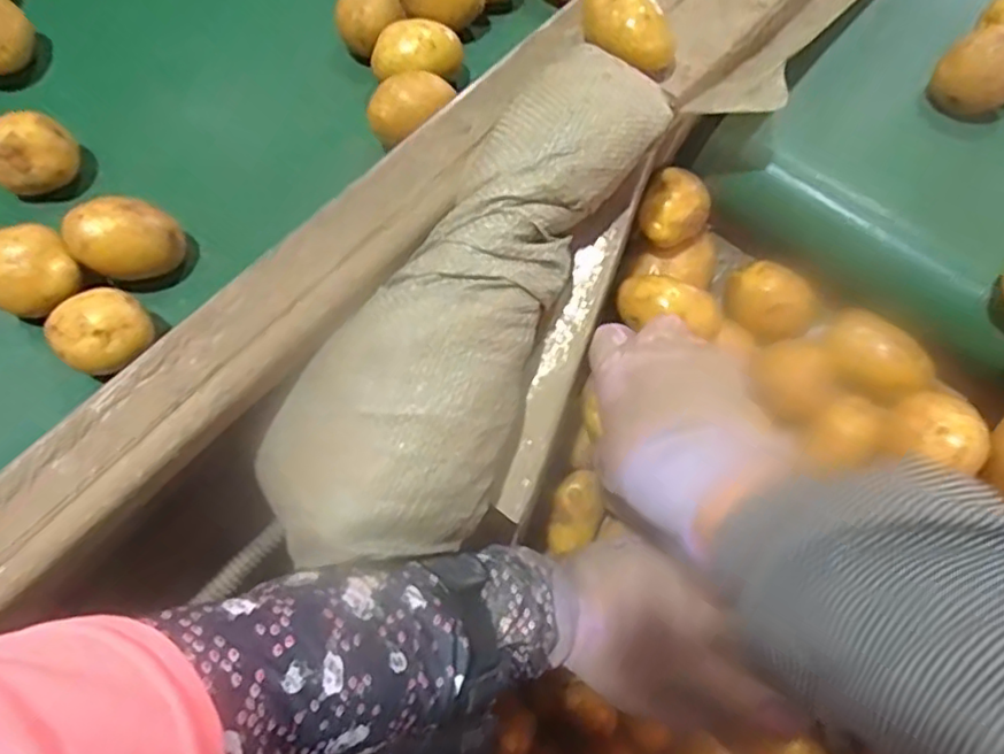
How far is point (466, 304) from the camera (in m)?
0.306
